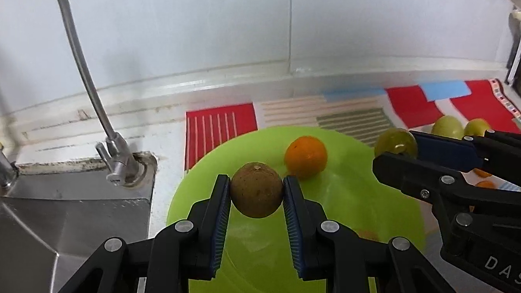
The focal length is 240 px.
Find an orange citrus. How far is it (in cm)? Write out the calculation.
Pixel: (306, 157)
Edges: (286, 167), (325, 147)
Span in the image = √((325 - 286)² + (167 - 147)²) = 44 px
Physical span ≈ 4.1 cm
Depth = focal length · physical span / span in the image = 240 · 4.1 / 44 = 22.4 cm
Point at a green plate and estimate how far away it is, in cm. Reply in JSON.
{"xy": [395, 230], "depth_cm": 16.3}
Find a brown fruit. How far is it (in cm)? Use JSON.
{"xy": [256, 189], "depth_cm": 10.6}
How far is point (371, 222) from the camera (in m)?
0.180
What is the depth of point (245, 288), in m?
0.140
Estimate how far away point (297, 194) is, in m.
0.100
